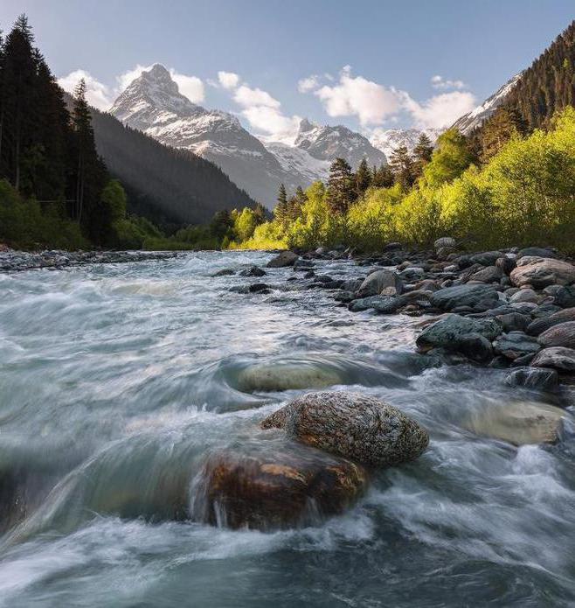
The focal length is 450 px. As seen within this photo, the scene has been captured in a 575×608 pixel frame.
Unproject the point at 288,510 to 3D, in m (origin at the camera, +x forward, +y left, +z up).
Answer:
(3.00, -0.01, -1.37)

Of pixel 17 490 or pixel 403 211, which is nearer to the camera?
pixel 17 490

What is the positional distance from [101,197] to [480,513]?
59.9 metres

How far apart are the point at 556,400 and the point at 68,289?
542 inches

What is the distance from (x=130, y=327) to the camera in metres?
9.63

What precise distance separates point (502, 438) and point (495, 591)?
2229 millimetres

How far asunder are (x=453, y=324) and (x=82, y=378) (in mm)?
5614

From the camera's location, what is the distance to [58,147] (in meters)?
46.2

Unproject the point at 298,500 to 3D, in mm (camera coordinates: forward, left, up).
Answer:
(3021, -73, -1311)

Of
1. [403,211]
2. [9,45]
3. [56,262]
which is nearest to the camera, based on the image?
[56,262]

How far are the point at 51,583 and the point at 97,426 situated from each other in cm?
241

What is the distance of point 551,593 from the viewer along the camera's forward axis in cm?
253

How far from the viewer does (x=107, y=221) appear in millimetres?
56375

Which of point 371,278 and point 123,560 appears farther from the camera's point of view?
point 371,278

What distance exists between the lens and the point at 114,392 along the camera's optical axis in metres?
5.88

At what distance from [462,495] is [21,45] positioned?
55.9 meters

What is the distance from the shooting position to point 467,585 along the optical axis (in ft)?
8.37

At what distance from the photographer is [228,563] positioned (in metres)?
2.77

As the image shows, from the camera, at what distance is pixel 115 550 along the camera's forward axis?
297 centimetres

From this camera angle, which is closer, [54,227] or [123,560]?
[123,560]

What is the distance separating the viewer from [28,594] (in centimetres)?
257

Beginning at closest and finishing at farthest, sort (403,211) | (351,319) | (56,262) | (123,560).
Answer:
(123,560)
(351,319)
(56,262)
(403,211)

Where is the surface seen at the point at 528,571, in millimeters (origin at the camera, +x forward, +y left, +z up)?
(2732, -1452, -1613)
